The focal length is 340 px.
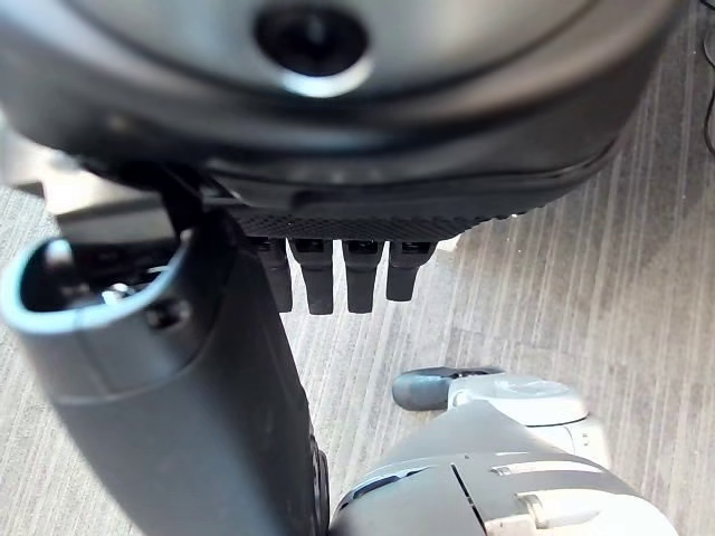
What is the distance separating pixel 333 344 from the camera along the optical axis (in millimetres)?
629

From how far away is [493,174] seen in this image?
0.06 meters

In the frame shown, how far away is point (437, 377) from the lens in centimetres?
53.2

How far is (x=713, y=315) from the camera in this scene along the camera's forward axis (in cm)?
52.7

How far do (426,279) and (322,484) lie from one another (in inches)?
19.66

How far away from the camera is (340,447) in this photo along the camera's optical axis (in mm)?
609

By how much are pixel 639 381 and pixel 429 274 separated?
1.215 feet

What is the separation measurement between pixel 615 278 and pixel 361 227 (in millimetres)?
635

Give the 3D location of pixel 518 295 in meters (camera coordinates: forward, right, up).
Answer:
(0.577, 0.278, -0.027)

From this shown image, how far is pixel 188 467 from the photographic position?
0.205 ft

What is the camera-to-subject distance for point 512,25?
0.05 meters

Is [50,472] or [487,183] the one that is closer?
[487,183]

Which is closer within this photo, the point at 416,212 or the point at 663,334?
the point at 416,212

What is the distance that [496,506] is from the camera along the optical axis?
14.0cm

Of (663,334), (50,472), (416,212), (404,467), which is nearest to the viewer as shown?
(416,212)

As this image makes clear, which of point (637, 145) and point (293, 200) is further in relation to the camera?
point (637, 145)

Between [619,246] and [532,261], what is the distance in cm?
13.9

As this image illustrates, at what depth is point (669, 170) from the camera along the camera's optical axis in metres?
0.56

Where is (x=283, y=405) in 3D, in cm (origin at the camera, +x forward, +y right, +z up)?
(7.5, -1.6, -2.8)

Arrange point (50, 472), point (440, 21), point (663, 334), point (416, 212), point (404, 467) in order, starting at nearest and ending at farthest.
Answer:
point (440, 21) < point (416, 212) < point (404, 467) < point (663, 334) < point (50, 472)

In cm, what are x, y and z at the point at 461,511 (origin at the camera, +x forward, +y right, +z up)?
(14.0, 4.4, -9.6)

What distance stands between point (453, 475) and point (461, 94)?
168mm

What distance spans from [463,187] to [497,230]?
586 mm
